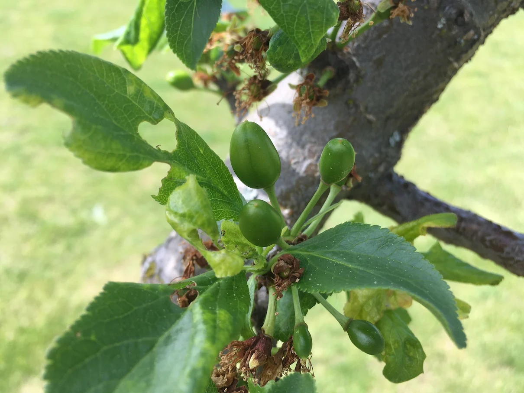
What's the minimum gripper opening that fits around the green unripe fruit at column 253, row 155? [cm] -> 0.9 centimeters
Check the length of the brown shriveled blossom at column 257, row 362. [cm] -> 2.0 centimeters
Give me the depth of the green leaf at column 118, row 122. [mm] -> 130 millimeters
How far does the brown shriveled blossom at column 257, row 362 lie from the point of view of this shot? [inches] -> 5.5 inches
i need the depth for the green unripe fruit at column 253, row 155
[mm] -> 143 millimeters
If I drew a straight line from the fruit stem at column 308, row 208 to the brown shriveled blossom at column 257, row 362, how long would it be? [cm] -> 3.5 centimeters
